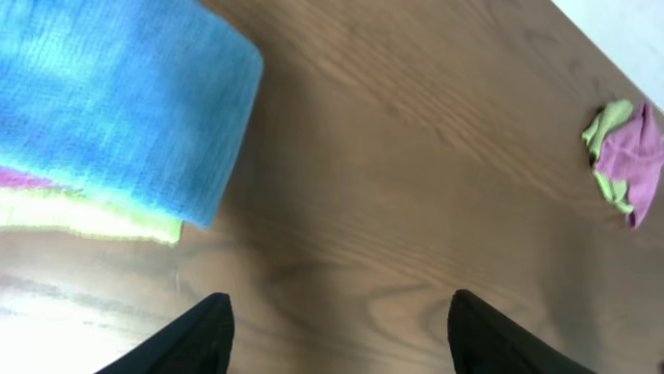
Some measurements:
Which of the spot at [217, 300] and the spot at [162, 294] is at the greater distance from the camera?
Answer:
The spot at [162, 294]
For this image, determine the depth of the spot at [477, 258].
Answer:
Around 450 millimetres
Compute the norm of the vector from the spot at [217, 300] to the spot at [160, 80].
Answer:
Around 167 millimetres
